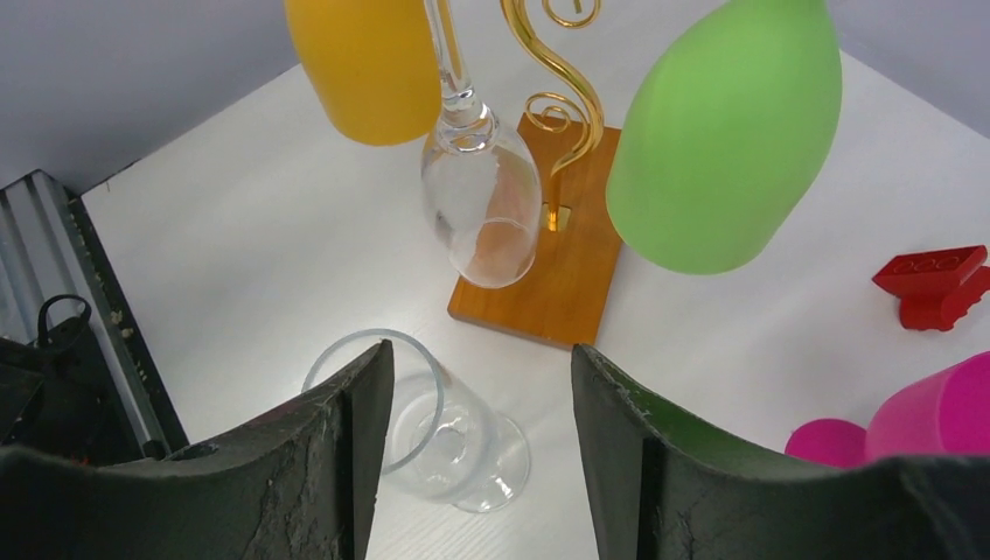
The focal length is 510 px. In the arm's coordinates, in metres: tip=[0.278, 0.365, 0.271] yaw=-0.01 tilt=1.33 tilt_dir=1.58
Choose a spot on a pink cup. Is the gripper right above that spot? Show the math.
Pink cup: pixel (929, 420)
Going straight down, the gripper lands at: (519, 460)
Gap right in the picture: about 0.183 m
Gap up in the picture: about -0.006 m, ignoring height (the point only appears above the landing spot because of the viewpoint)
Picture right, in the arm's axes = (cos(yaw), sin(yaw)) = (cos(-0.01), sin(-0.01)) = (1.000, -0.010)
Picture up, in the arm's axes = (-sin(yaw), cos(yaw)) = (0.010, 1.000)
Move = gap right * picture right + gap up * picture up = 0.183 * (1.000, -0.010) + (-0.006) * (0.010, 1.000) = (0.183, -0.008) m
Target = tip + move = (0.278, 0.365) + (0.183, -0.008) = (0.461, 0.357) m
Length of the move = sqrt(0.183^2 + (-0.008)^2) = 0.183 m
Lined up (within 0.02 m)? 0.183 >= 0.02, so no
